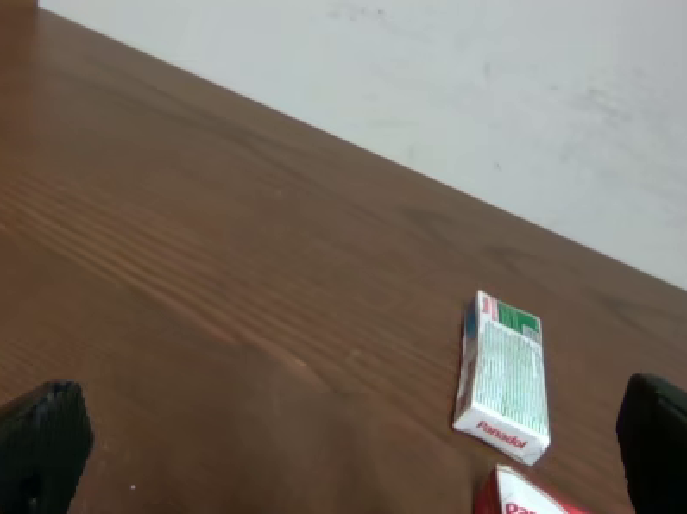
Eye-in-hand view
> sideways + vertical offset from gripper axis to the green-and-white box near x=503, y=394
To line the gripper up with the green-and-white box near x=503, y=394 in its own frame, it should move 9.5 cm to the right and 16.7 cm down.
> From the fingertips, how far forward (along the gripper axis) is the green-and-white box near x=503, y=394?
Ignoring sideways offset, the green-and-white box near x=503, y=394 is ahead of the fingertips along the tool axis by 17.3 cm.
